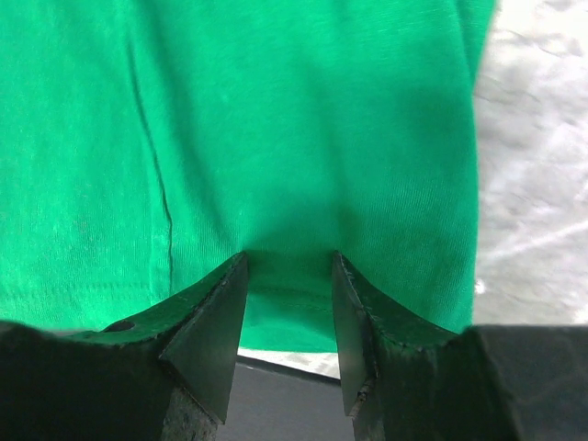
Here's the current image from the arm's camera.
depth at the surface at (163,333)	6.9 centimetres.
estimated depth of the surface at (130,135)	13.5 centimetres.
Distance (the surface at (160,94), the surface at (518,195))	13.3 centimetres.
